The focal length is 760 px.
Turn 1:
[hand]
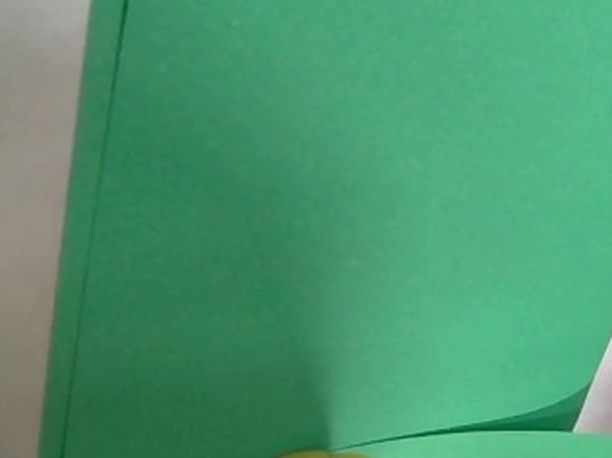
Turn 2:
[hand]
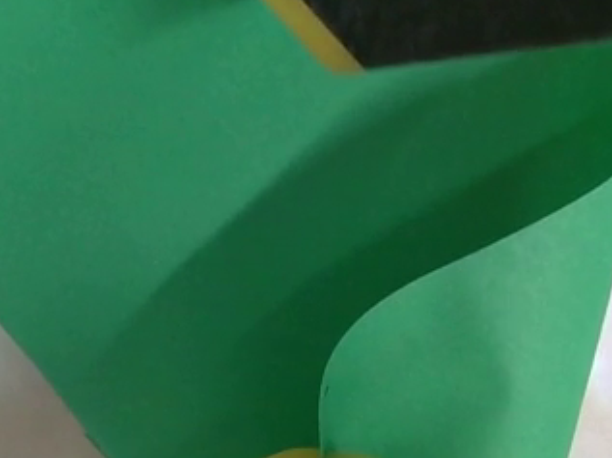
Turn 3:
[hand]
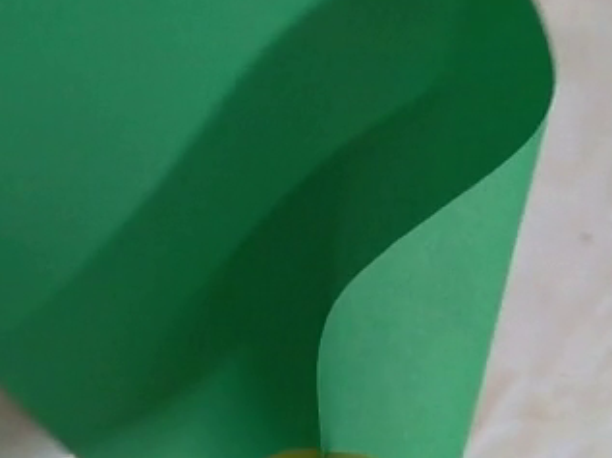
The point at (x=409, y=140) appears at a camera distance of 12.0 cm.
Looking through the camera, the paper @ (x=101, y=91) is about 9.9 cm away.
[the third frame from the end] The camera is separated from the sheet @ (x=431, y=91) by 8.2 cm.
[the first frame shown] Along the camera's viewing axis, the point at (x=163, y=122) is 6.2 cm out.
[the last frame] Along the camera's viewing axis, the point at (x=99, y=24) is 9.7 cm out.
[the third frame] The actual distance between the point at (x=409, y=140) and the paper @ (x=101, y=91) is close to 4.8 cm.
